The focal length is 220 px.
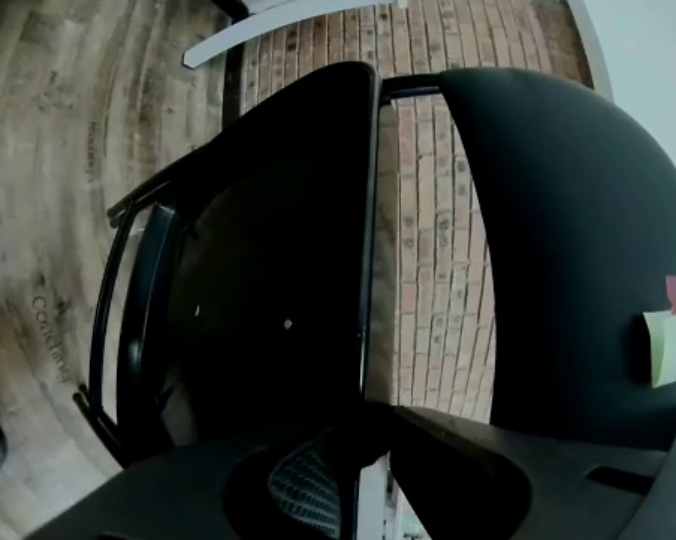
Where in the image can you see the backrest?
(570, 247)

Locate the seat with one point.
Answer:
[269,277]

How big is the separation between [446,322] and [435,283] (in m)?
0.152

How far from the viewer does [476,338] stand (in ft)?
2.321

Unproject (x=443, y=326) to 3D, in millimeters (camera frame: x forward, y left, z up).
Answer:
(736, -376, -201)

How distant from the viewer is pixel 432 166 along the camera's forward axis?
650 millimetres

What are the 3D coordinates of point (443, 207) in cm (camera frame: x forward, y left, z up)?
(66.5, -32.8, 20.7)

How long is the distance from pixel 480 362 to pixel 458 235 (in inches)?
19.78

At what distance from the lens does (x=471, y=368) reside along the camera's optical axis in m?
0.734

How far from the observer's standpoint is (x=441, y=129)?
61.8 cm

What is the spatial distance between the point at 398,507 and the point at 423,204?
0.960 metres

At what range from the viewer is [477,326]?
2.294ft

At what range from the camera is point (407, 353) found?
0.796 m

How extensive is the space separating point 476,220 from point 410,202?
22.1cm

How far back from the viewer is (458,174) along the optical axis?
2.068 ft

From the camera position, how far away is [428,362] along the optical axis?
2.555 ft
